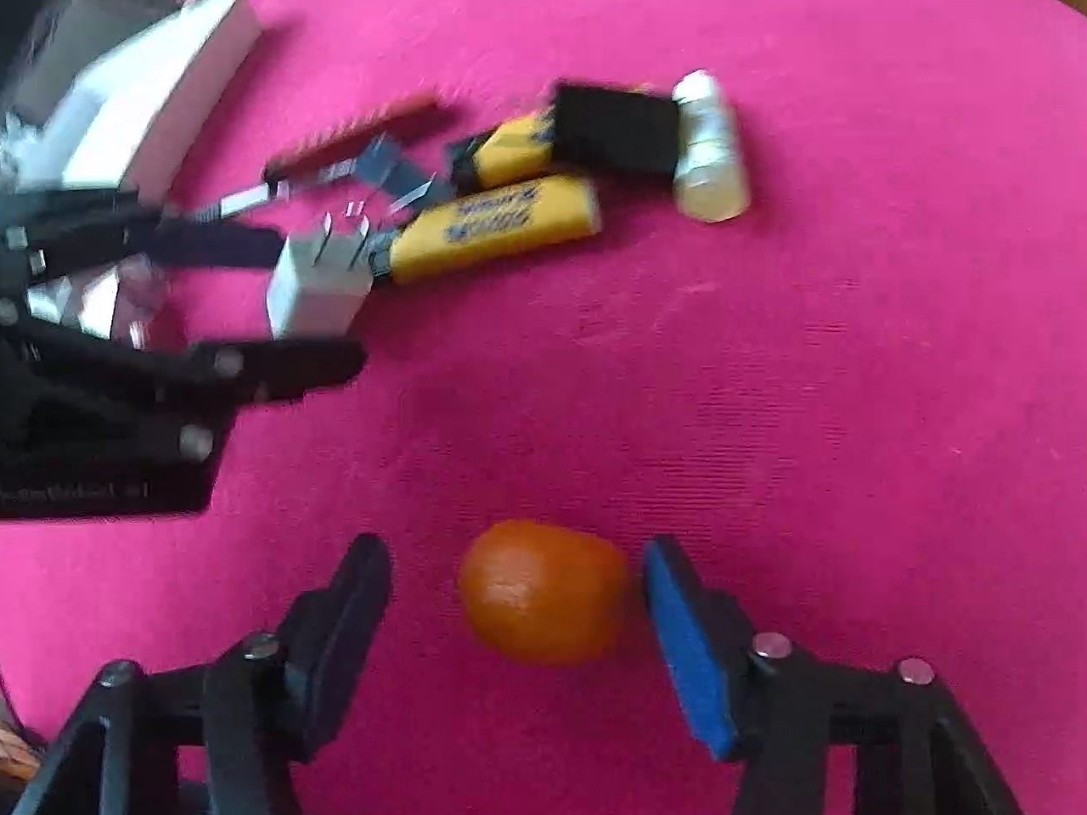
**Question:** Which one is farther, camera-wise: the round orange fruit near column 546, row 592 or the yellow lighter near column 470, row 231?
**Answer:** Farther: the yellow lighter

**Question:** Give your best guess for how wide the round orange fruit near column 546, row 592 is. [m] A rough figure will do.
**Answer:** Roughly 0.04 m.

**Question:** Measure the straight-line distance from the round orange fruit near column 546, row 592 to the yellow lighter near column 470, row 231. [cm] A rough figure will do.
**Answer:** That's roughly 11 cm.

